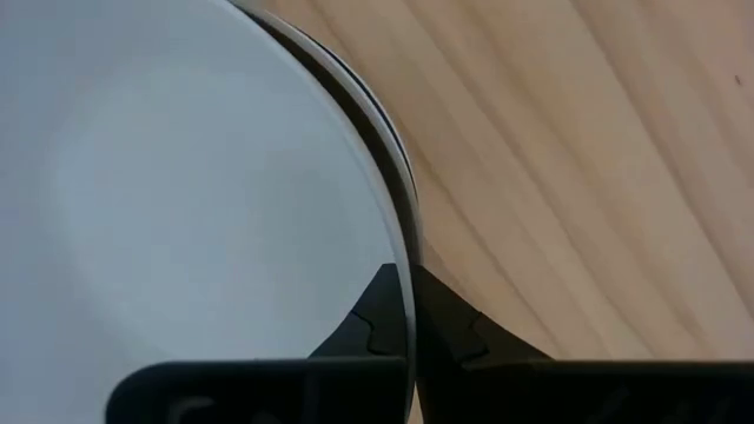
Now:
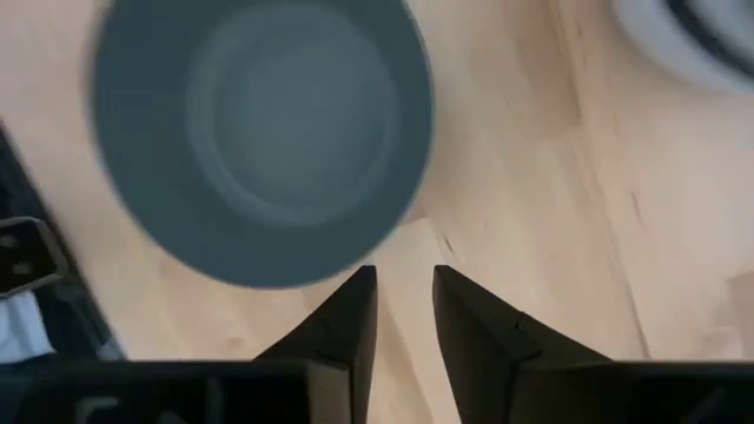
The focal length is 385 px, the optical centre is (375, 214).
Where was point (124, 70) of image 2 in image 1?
out of view
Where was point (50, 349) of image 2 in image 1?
out of view
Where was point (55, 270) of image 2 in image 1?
out of view
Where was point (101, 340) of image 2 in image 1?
out of view
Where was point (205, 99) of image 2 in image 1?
out of view
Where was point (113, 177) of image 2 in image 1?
out of view
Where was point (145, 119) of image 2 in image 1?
out of view
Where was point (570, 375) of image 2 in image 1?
on the gripper
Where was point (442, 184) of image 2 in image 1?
hidden
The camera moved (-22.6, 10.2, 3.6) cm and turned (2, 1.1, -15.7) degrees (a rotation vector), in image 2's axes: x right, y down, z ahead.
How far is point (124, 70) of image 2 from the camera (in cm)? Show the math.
Same point in image 1: out of view, so can't triangulate
Estimated depth ≈ 18.3 cm
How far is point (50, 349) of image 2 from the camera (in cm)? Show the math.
Same point in image 1: out of view, so can't triangulate
Estimated depth ≈ 28.5 cm
